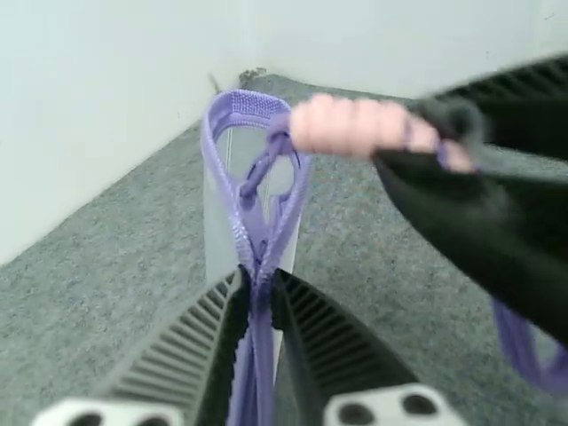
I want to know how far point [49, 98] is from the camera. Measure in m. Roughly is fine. about 0.44 m
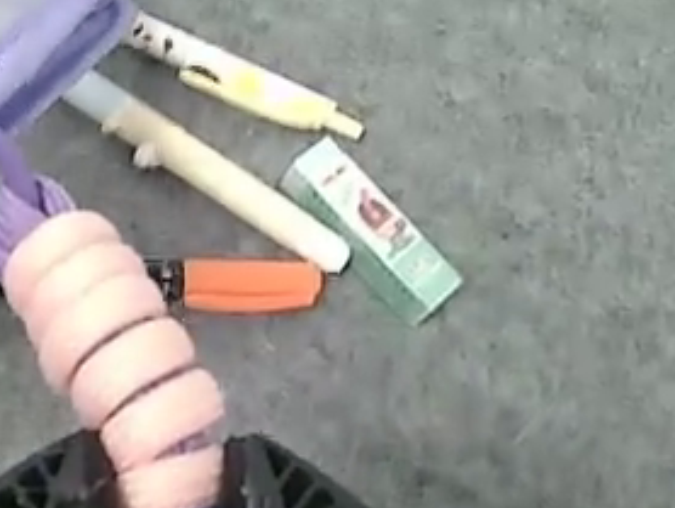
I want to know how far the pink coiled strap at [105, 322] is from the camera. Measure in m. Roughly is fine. about 0.13 m
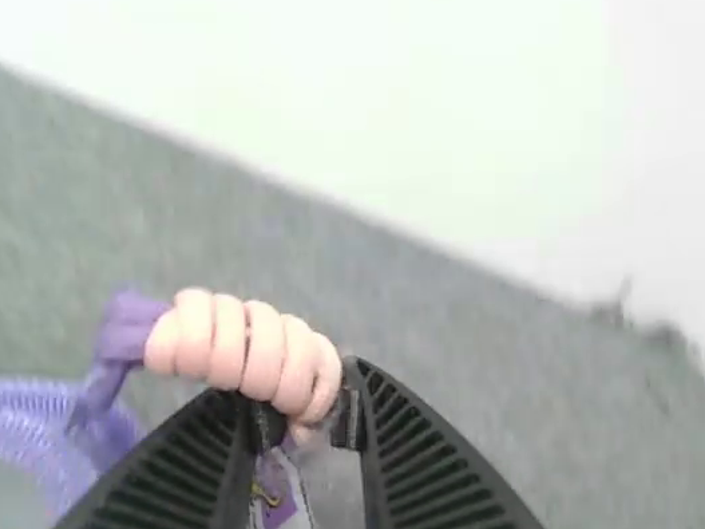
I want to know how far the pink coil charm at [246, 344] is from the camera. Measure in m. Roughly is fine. about 0.10 m
